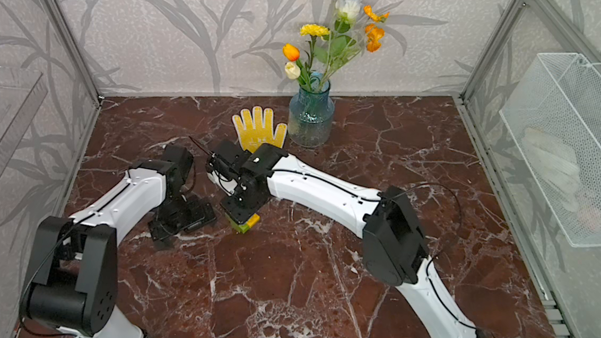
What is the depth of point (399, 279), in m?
0.559
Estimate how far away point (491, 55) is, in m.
1.120
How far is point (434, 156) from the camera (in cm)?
109.4
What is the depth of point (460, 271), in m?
0.888
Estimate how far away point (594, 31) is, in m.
0.809
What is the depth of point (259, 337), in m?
0.800
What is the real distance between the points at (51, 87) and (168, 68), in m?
0.326
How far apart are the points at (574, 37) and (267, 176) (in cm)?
72.8
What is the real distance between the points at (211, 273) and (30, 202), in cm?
47.7
